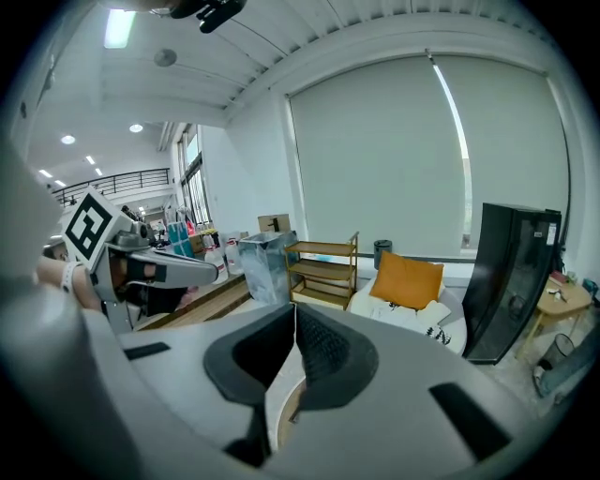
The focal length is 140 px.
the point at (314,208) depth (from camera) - 1.68 m
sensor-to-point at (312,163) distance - 1.53 m
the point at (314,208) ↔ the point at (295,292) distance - 1.00 m
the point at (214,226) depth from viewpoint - 3.03 m
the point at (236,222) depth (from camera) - 2.37 m
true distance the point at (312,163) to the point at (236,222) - 1.63 m
